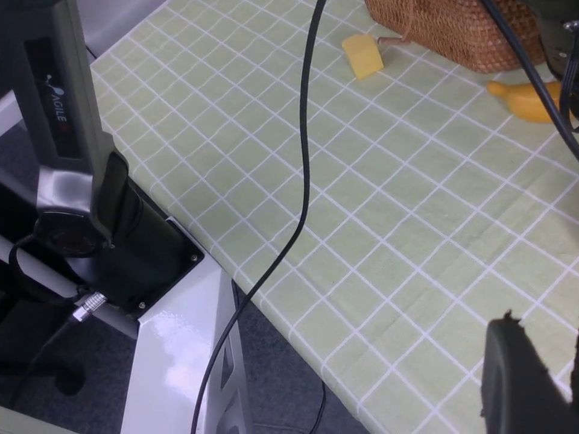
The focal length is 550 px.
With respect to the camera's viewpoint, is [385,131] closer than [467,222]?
No

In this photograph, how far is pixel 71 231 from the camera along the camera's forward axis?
46.9cm

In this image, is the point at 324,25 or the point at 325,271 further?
the point at 324,25

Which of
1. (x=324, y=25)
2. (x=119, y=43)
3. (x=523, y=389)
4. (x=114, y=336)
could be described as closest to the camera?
(x=523, y=389)

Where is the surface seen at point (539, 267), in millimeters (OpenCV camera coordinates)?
(208, 42, 441)

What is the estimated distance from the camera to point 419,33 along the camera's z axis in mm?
619

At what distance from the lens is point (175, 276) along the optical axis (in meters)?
0.587

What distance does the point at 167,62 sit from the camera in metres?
0.848

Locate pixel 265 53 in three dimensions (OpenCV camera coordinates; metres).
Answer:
(-0.033, -0.224, 0.762)

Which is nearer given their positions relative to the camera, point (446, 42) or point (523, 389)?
point (523, 389)

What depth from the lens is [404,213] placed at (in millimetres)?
524

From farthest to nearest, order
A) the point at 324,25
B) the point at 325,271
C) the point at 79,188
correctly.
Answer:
the point at 324,25 → the point at 325,271 → the point at 79,188

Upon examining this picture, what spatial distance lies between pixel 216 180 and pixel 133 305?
0.564 ft

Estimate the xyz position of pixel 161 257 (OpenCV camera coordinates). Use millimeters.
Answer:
(-127, 41, 560)

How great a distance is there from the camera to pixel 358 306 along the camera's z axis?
1.605 ft

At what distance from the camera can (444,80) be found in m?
0.601

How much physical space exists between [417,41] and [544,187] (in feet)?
0.833

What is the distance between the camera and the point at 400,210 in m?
0.528

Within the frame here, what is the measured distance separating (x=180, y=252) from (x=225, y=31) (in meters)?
0.402

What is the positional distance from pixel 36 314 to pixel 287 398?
39.78 inches

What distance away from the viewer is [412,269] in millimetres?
487

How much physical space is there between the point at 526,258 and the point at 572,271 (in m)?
0.037

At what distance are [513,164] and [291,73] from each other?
326mm
